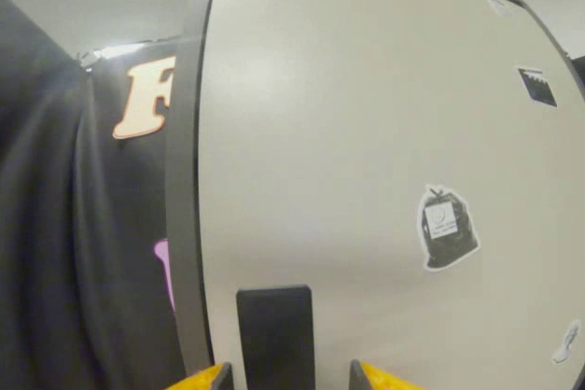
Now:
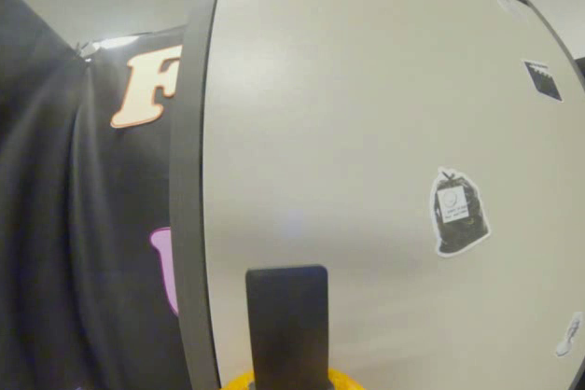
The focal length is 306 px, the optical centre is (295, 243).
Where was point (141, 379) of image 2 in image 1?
[146, 387]
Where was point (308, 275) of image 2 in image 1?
[293, 295]
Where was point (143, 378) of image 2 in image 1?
[147, 386]
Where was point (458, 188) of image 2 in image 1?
[446, 204]
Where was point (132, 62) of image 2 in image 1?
[132, 71]
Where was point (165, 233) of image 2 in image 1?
[165, 246]
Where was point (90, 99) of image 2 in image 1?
[92, 110]
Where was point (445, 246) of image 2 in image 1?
[433, 261]
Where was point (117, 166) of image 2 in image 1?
[119, 177]
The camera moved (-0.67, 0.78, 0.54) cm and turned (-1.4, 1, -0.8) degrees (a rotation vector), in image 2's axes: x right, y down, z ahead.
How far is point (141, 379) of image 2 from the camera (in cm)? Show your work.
In image 1: (146, 387)
Lens distortion: too large to triangulate
Depth by eye ≈ 65.4 cm
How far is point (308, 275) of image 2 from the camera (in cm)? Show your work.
In image 1: (293, 295)
Lens distortion: too large to triangulate
Depth by eye ≈ 11.0 cm
